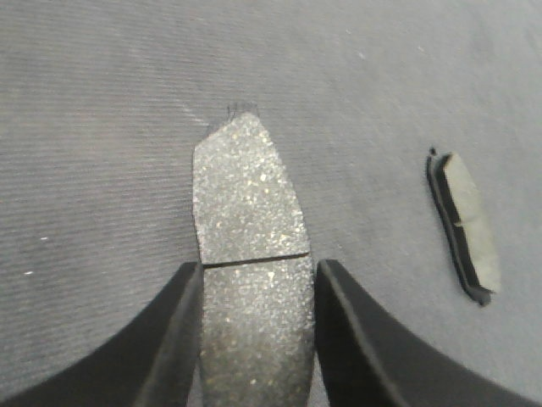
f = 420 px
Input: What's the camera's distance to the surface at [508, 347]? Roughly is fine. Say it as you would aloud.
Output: thirty-two centimetres
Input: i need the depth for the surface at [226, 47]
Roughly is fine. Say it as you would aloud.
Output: twenty-four centimetres
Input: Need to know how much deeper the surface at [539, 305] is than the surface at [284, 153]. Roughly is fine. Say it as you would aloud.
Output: ten centimetres
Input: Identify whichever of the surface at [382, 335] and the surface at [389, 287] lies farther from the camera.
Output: the surface at [389, 287]
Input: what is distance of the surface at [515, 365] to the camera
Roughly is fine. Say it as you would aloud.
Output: thirty-two centimetres
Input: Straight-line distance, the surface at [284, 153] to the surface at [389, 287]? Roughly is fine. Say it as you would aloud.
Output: eleven centimetres
